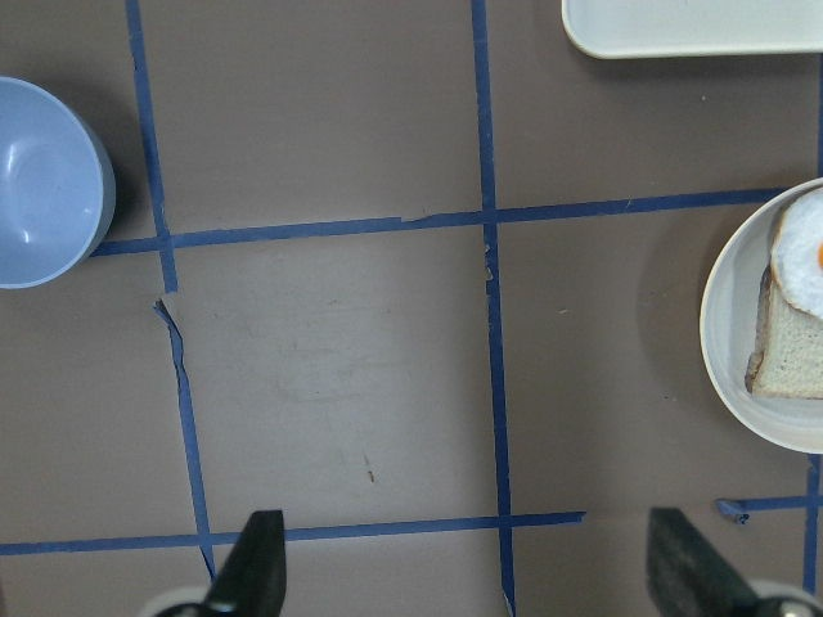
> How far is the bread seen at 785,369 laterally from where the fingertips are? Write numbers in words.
Right by twenty-five centimetres
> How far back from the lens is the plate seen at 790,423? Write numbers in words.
Forty-four centimetres
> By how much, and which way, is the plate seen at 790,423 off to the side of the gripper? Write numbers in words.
Right by twenty-seven centimetres
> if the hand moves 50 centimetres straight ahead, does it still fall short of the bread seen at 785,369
Nope
